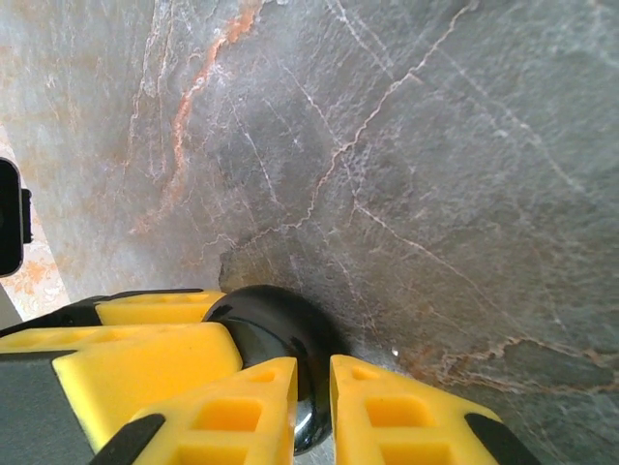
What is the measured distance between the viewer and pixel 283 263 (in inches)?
4.56

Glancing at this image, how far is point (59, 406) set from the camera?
8.5 cm

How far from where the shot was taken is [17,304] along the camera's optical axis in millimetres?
537

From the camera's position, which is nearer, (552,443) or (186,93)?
(552,443)

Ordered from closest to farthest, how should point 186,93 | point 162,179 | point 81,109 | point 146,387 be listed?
point 146,387
point 186,93
point 162,179
point 81,109

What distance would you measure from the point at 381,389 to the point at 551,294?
34mm

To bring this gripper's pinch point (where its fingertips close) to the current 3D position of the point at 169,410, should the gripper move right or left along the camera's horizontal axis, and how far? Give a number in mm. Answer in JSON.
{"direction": "left", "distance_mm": 25}

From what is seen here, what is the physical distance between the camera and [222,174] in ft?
0.412

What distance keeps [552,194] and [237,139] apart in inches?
3.32

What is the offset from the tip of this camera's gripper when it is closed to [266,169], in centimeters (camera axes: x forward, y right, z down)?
(1.4, -1.4, -5.2)

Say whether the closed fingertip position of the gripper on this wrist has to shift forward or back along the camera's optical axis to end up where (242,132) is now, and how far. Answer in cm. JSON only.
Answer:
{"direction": "forward", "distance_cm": 1.7}

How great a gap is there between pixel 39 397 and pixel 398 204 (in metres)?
0.092

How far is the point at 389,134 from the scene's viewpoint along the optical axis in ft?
0.248

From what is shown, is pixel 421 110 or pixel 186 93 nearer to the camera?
pixel 421 110

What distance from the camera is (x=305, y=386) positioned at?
0.098m

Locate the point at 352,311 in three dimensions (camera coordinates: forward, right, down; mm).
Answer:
(100, 10, 22)

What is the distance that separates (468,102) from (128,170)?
0.173 m

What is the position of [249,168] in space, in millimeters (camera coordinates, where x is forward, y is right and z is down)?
(113, -19, -18)

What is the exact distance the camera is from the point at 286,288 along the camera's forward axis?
119 millimetres

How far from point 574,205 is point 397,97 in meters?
0.035

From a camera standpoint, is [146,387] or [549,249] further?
[146,387]

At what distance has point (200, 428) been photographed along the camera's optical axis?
2.54 inches

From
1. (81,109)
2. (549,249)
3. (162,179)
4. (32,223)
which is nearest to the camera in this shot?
(549,249)

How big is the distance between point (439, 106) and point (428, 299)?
0.040m

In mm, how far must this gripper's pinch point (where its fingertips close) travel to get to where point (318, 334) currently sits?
10

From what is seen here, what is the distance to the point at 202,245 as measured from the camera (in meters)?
0.153

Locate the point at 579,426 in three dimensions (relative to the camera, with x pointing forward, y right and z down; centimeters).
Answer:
(6.6, 4.7, 3.5)
